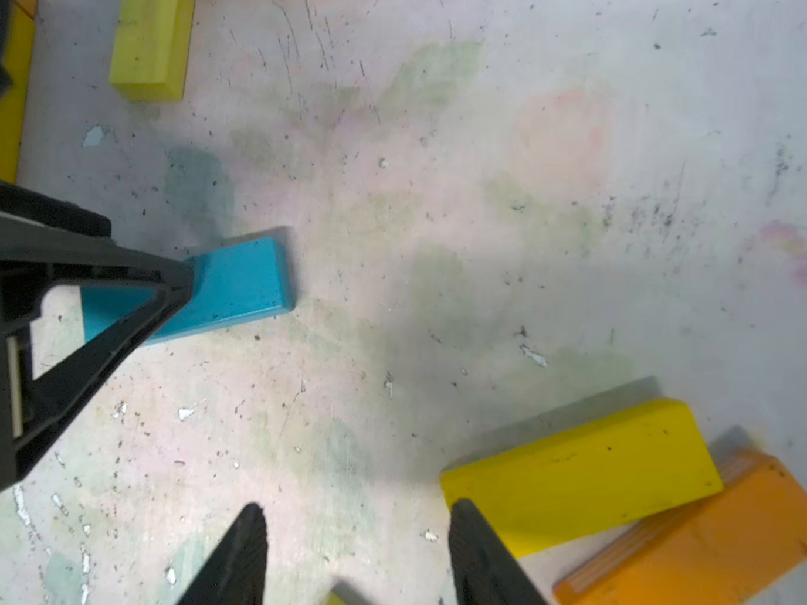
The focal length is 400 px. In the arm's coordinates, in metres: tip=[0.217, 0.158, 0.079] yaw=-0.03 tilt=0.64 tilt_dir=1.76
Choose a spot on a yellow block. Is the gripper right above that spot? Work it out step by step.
Yellow block: pixel (579, 476)
Spot straight below the gripper: (377, 451)
Error right in the image ≈ 0.073 m
Error up in the image ≈ -0.003 m
Image right, in the arm's axes = (cos(yaw), sin(yaw)) = (cos(-0.03), sin(-0.03)) = (1.000, -0.030)
Image up, in the arm's axes = (-sin(yaw), cos(yaw)) = (0.030, 1.000)
Move = error right × image right + error up × image up = 0.073 × (1.000, -0.030) + (-0.003) × (0.030, 1.000) = (0.073, -0.005) m
New position = tip + move = (0.217, 0.158) + (0.073, -0.005) = (0.290, 0.153) m
Length of the move = √(0.073² + (-0.005)²) = 0.073 m
Lined up (within 0.02 m)? 0.073 ≥ 0.02, so no
